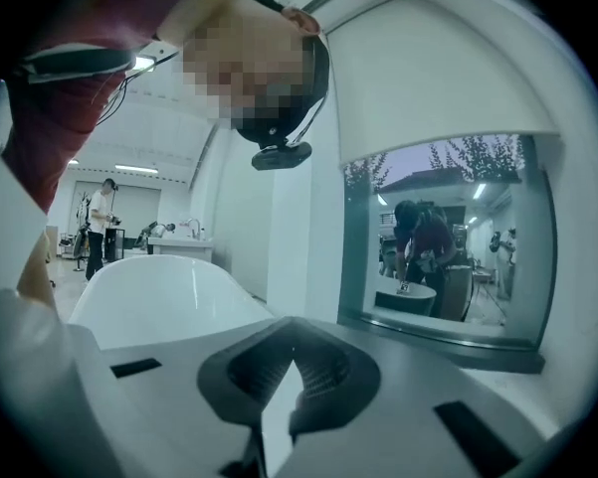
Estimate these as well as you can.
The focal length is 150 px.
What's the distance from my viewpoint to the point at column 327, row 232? ~49.0 centimeters
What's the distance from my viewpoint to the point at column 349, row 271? ~77.2 centimeters
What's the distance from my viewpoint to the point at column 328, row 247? ~49.6 centimeters
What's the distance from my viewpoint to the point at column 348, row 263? ~77.7 centimeters
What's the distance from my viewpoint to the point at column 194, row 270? ~74.1 centimeters
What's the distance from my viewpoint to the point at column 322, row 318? ~48.0 centimeters
